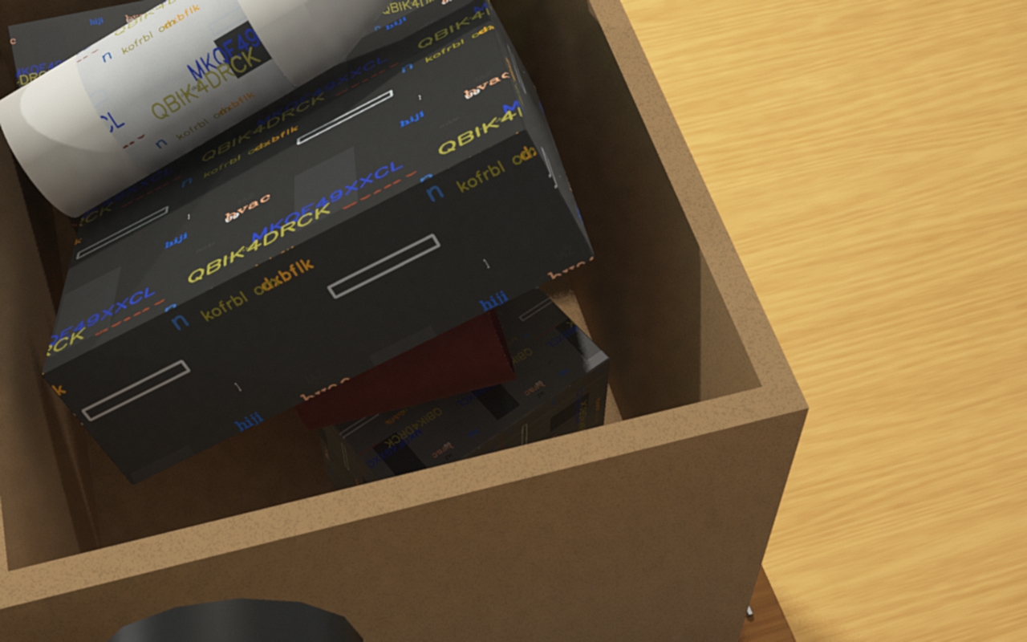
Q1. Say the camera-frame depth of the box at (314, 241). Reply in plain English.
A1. Estimated at 57.4 cm.

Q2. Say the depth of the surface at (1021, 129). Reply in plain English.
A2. Estimated at 201.9 cm.

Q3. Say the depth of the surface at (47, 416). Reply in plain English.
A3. Estimated at 68.7 cm.

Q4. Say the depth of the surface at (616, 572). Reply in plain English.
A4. Estimated at 62.8 cm.

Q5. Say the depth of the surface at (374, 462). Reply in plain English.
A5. Estimated at 70.8 cm.

